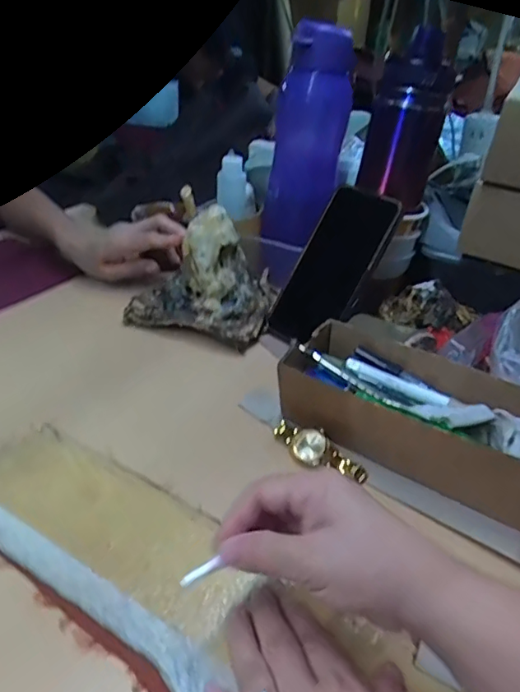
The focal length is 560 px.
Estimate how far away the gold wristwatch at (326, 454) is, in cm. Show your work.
Opposite edges: (275, 438), (362, 466)
True size ≈ 6.9 cm
Size in the image = √((362 - 275)² + (466 - 438)²) = 91 px
Distance from the camera = focal length · true size / size in the image = 560 · 6.9 / 91 = 42.5 cm
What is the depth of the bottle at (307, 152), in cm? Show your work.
Opposite edges: (331, 23), (276, 286)
True size ≈ 28.1 cm
Size in the image = √((331 - 276)² + (286 - 23)²) = 269 px
Distance from the camera = focal length · true size / size in the image = 560 · 28.1 / 269 = 58.5 cm
